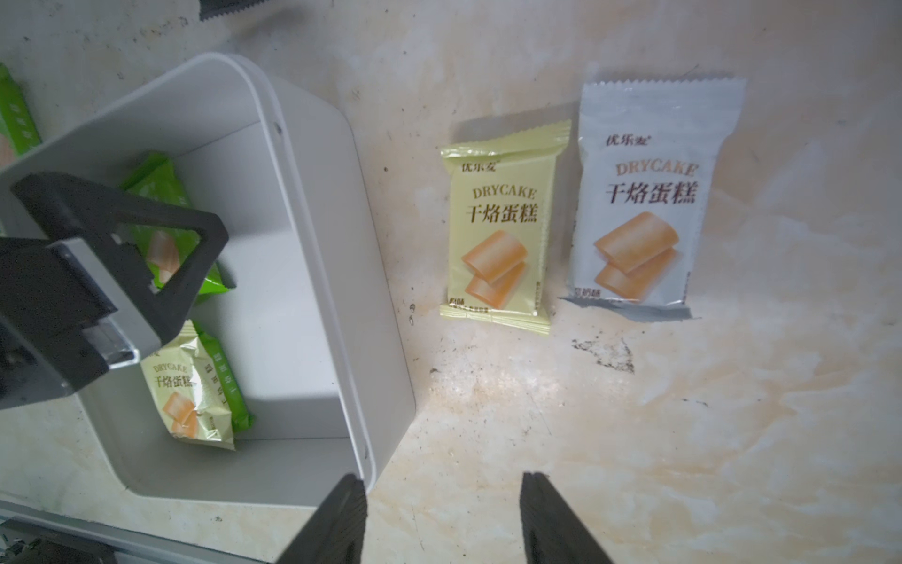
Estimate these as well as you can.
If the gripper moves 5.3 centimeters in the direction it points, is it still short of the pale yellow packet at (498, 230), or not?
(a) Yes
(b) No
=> a
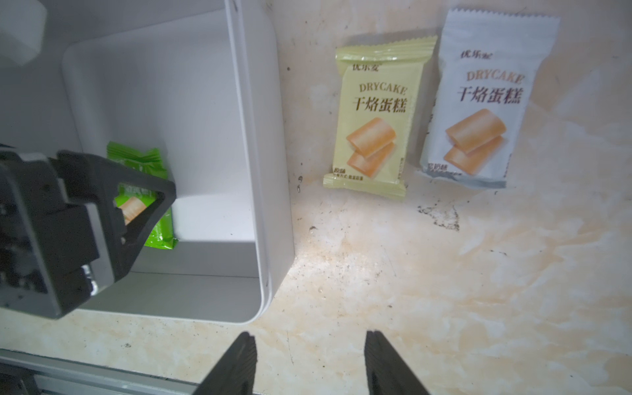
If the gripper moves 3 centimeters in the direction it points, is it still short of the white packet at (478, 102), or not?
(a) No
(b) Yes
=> b
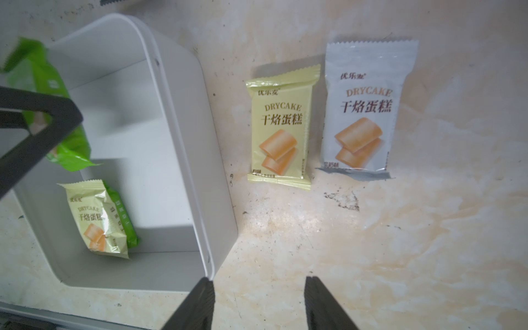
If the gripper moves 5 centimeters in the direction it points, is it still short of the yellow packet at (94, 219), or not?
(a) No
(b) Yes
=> b
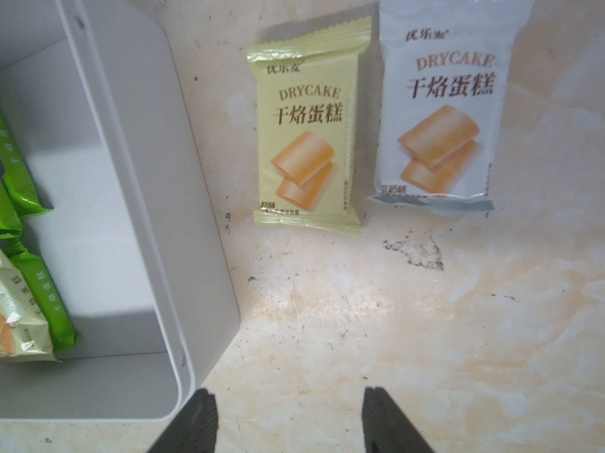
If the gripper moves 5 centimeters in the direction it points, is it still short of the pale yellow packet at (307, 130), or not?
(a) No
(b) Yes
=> b
